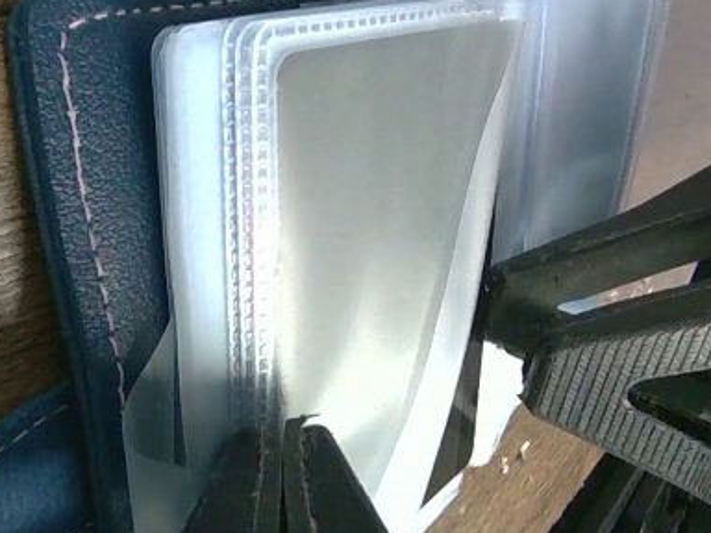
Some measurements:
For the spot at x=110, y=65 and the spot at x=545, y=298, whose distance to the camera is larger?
The spot at x=545, y=298, it's more distant.
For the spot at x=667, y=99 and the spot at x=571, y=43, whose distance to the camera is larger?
The spot at x=667, y=99, it's more distant.
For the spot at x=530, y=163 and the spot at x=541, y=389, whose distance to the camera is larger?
The spot at x=530, y=163, it's more distant.
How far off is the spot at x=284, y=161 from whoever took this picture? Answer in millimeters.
Looks like 84 mm.
